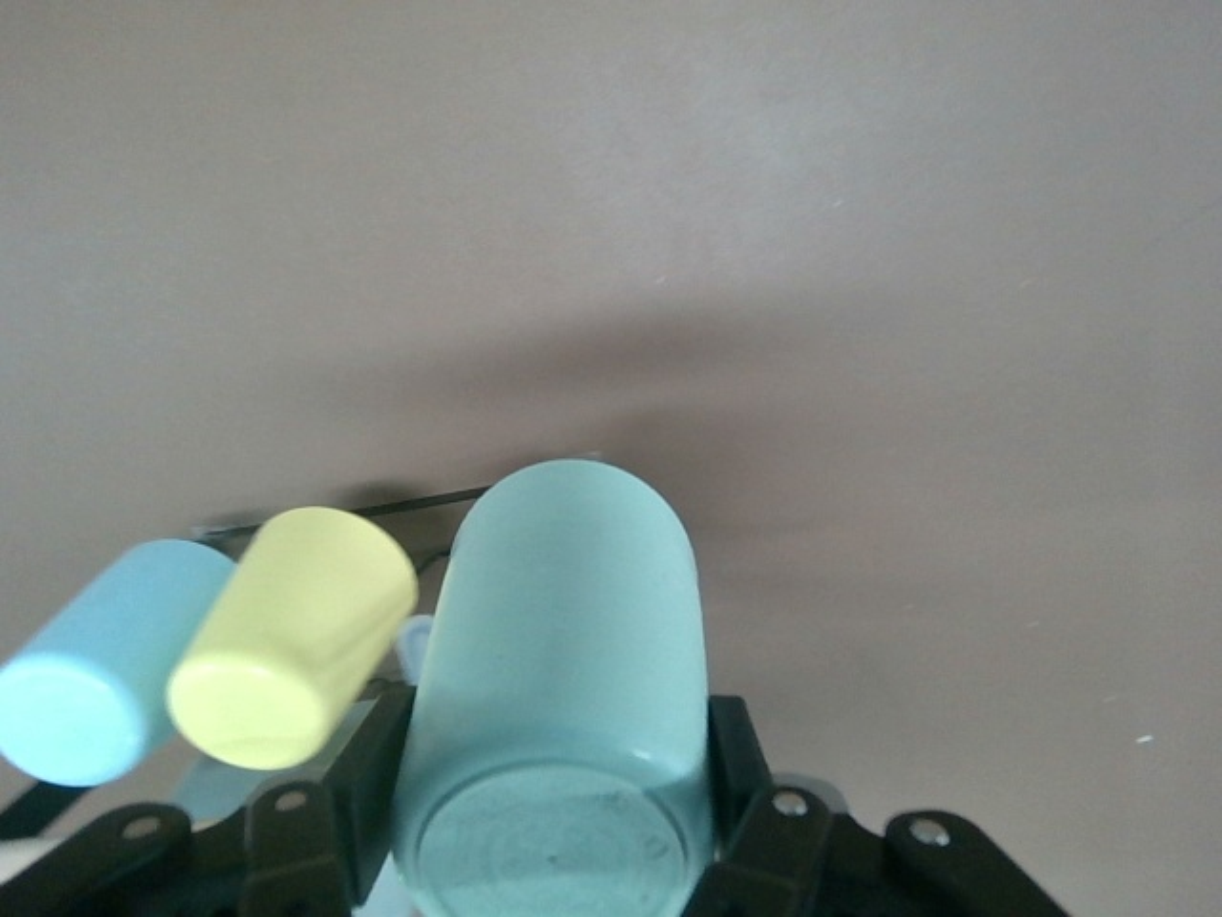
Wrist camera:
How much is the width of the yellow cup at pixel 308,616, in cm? 6.5 cm
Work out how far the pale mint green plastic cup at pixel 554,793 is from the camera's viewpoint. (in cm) 12.7 cm
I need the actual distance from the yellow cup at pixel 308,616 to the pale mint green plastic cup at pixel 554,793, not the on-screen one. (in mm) 188 mm
